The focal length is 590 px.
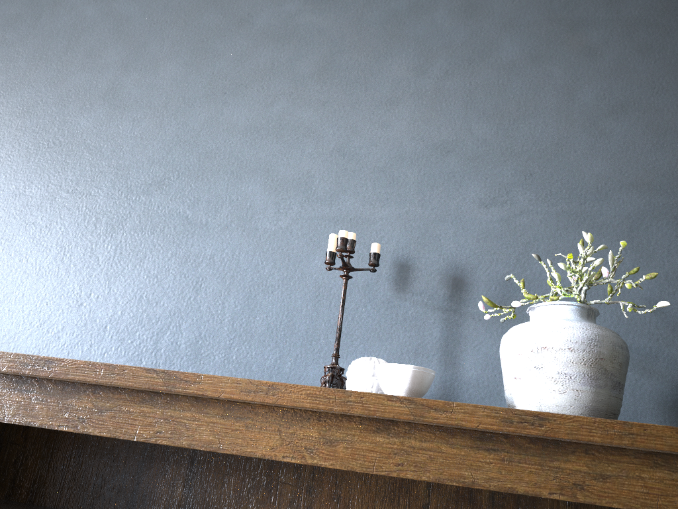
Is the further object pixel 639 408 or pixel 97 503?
pixel 97 503

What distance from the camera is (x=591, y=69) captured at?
1.68 m

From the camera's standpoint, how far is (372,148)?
67.4 inches

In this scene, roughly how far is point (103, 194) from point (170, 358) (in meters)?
0.58

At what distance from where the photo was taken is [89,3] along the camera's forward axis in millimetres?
2090

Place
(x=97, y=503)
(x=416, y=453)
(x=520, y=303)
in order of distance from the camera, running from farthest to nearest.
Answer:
(x=97, y=503) → (x=520, y=303) → (x=416, y=453)

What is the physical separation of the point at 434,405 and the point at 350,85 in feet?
3.70

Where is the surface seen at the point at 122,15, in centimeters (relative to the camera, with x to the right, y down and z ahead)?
(-75, -86, 204)

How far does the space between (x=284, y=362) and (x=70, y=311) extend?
0.66m

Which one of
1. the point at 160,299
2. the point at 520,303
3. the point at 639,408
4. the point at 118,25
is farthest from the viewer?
the point at 118,25

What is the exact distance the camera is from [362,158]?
1.70 meters

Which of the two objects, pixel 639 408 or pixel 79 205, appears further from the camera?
pixel 79 205

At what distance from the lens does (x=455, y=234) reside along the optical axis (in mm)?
1583

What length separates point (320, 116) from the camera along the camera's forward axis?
178cm

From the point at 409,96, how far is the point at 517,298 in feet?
2.24

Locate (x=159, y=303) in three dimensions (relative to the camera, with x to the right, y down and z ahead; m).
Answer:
(-0.51, 0.11, 1.66)

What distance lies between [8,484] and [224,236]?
0.85 m

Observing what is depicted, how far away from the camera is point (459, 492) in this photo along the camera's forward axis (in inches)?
52.5

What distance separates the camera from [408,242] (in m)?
1.60

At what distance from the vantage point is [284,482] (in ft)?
4.60

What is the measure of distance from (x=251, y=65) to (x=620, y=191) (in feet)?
3.82

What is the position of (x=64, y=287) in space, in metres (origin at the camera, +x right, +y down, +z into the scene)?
(-0.81, 0.07, 1.73)
